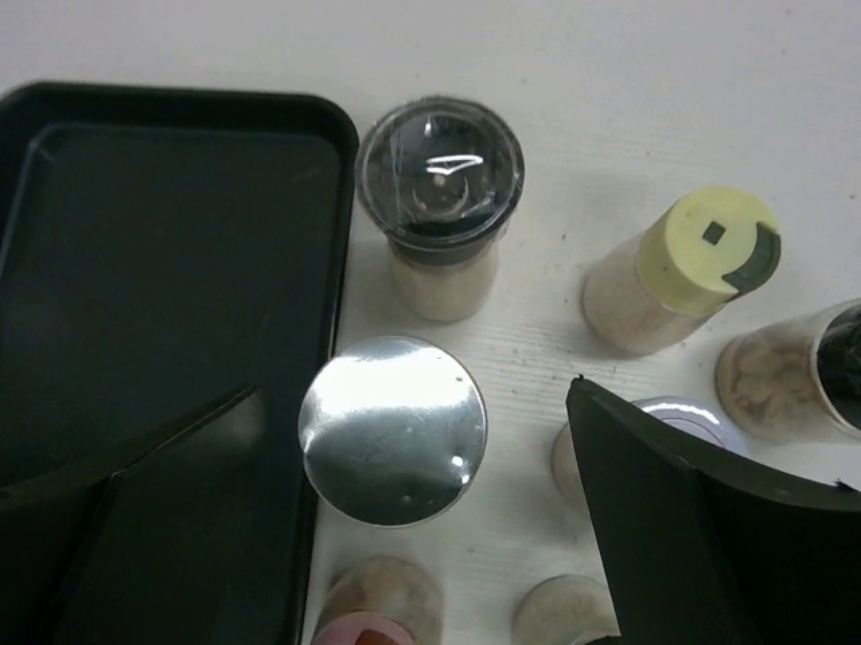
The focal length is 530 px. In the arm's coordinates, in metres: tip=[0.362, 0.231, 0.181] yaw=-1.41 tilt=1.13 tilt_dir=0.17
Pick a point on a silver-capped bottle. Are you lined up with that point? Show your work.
Silver-capped bottle: at (393, 427)
Where the gripper would land if lowered vertically: (418, 400)
Error right in the image ≈ -0.007 m
Error up in the image ≈ -0.008 m
Image right, in the arm's axes = (cos(yaw), sin(yaw)) = (cos(-1.41), sin(-1.41)) = (0.160, -0.987)
Image up, in the arm's axes = (-sin(yaw), cos(yaw)) = (0.987, 0.160)
Move = error right × image right + error up × image up = -0.007 × (0.160, -0.987) + (-0.008) × (0.987, 0.160) = (-0.009, 0.006) m
Goal = tip + move = (0.362, 0.231) + (-0.009, 0.006) = (0.353, 0.237) m
Distance to move = √((-0.009)² + 0.006²) = 0.011 m
Lined up (within 0.02 m)? 0.011 < 0.02, so yes
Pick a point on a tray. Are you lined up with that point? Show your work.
Tray: at (163, 242)
Where the gripper would land if lowered vertically: (418, 400)
Error right in the image ≈ -0.170 m
Error up in the image ≈ 0.120 m
Image right, in the arm's axes = (cos(yaw), sin(yaw)) = (cos(-1.41), sin(-1.41)) = (0.160, -0.987)
Image up, in the arm's axes = (-sin(yaw), cos(yaw)) = (0.987, 0.160)
Move = error right × image right + error up × image up = -0.170 × (0.160, -0.987) + 0.120 × (0.987, 0.160) = (0.091, 0.187) m
Goal = tip + move = (0.362, 0.231) + (0.091, 0.187) = (0.453, 0.418) m
Distance to move = √(0.091² + 0.187²) = 0.208 m
Lined up (within 0.02 m)? 0.208 ≥ 0.02, so no
